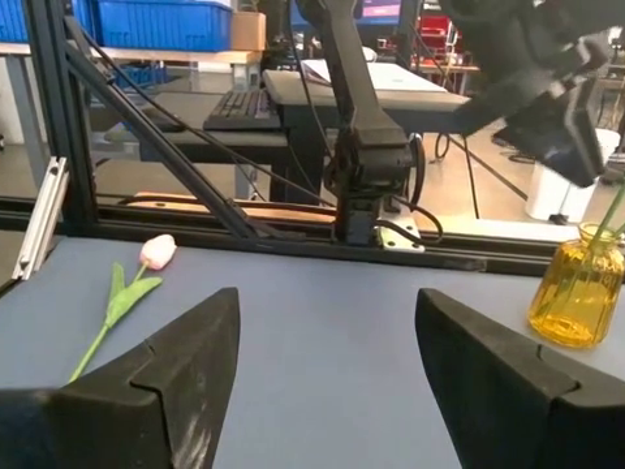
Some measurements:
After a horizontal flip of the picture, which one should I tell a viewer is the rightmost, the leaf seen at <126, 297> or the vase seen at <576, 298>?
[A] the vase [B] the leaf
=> [B] the leaf
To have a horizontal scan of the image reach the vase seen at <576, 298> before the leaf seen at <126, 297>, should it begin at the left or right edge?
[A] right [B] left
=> [A] right
